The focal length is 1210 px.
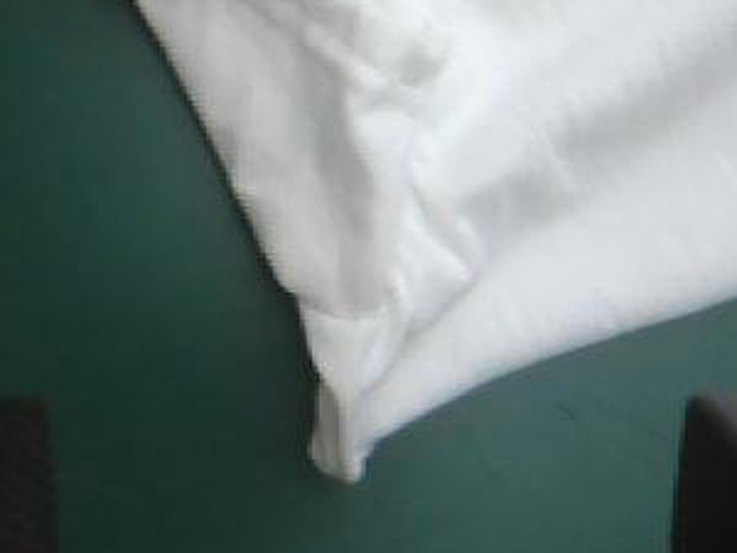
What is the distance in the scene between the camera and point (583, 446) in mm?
312

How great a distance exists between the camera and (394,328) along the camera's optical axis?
11.15 inches

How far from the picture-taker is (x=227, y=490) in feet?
0.99

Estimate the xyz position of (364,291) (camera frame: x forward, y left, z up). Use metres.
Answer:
(0.277, 0.001, -0.003)

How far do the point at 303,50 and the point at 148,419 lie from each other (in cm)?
9.8

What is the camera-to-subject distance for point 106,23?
0.30m

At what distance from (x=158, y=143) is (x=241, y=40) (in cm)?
3.5

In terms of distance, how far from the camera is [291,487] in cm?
30.4

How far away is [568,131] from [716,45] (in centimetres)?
4.7

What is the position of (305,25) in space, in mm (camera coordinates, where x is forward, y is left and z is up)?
(278, 15, 58)

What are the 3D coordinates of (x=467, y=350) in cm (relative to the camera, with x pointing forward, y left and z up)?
(30.5, -2.5, -1.8)

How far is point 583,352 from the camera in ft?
1.03

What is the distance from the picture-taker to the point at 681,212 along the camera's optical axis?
314 mm

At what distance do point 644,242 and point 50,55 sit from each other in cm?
15.8

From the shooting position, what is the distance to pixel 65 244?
300 millimetres

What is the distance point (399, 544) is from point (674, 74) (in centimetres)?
13.8

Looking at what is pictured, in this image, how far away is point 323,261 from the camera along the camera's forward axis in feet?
0.92
